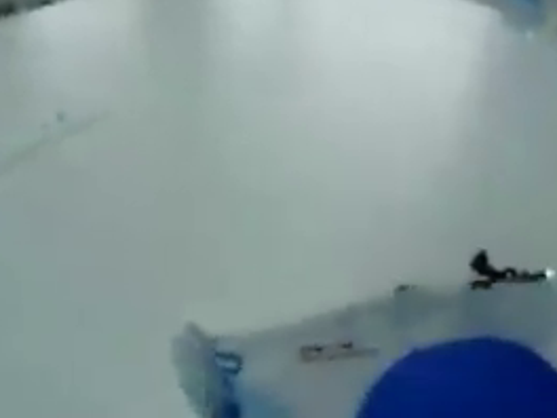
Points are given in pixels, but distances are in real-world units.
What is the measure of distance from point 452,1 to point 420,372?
1580mm

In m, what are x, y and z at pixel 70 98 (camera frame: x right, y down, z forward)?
(-0.225, -0.128, 0.449)

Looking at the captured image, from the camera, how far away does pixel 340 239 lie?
30.1cm

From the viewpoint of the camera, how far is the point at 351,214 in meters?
0.33

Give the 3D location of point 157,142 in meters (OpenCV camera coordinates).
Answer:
(-0.105, -0.060, 0.380)

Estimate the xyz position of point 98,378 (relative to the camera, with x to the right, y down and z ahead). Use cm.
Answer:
(-8.7, 8.3, 19.6)

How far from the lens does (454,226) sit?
0.33 m

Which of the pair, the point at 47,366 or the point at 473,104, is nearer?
the point at 47,366

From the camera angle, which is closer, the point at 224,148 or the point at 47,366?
the point at 47,366

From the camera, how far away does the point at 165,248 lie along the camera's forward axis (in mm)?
276

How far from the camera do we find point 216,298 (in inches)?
9.76

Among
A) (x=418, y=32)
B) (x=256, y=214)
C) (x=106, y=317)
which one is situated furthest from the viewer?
(x=418, y=32)

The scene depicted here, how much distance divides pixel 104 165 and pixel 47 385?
0.20 metres

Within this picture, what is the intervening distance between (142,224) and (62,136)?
163 mm

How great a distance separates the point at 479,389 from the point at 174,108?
0.38m

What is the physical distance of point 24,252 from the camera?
10.16 inches

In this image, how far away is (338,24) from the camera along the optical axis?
793 millimetres

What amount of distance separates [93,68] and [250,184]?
0.33 meters

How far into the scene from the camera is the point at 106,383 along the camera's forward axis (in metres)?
0.20

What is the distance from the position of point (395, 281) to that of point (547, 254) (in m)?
0.15

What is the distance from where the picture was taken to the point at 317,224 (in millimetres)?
311

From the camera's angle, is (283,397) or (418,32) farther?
(418,32)

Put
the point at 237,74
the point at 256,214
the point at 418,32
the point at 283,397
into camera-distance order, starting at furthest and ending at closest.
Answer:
the point at 418,32 → the point at 237,74 → the point at 256,214 → the point at 283,397
